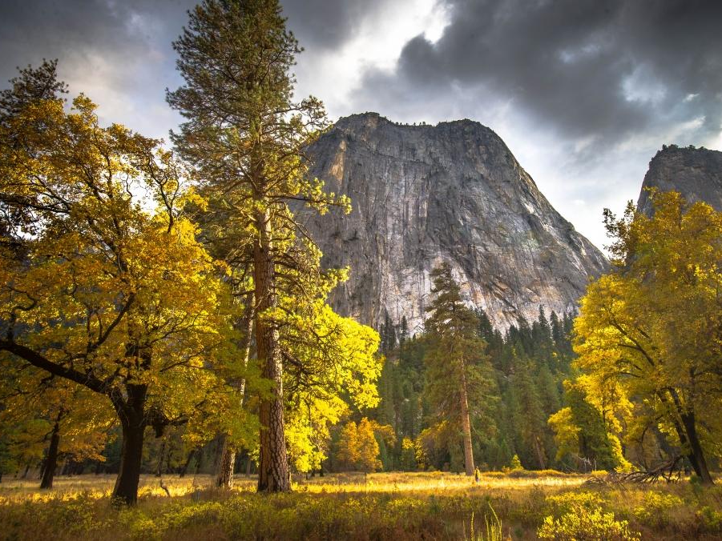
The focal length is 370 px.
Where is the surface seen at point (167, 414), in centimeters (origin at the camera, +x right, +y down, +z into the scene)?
(-548, 418, 1154)

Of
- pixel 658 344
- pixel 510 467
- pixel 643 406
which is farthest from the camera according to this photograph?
pixel 510 467

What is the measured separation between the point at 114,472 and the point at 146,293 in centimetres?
7782

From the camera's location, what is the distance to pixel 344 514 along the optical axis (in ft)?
25.5

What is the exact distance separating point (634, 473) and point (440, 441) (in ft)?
40.4

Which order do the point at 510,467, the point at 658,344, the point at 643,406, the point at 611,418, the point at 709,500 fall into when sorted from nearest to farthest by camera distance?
the point at 709,500 → the point at 658,344 → the point at 643,406 → the point at 611,418 → the point at 510,467

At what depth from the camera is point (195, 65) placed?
45.3ft

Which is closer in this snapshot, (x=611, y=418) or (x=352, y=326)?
(x=352, y=326)

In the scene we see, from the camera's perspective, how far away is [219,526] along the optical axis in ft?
24.6

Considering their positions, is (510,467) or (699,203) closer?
(699,203)

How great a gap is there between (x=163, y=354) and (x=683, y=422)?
64.9 feet

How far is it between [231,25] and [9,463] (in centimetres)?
2709

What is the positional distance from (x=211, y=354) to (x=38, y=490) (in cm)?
1967

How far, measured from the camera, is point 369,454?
5490cm

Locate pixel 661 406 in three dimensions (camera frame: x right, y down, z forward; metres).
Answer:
(12.66, 5.77, 14.20)

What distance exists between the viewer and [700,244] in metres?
12.8

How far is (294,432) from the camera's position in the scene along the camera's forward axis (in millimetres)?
16025

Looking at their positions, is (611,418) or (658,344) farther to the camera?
(611,418)

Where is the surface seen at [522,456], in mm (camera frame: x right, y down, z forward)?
(22792, 26210, 49829)

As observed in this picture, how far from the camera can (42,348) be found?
11.1 meters

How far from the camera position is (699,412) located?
12.5m

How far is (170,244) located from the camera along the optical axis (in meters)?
10.6

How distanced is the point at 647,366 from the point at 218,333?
1728 cm
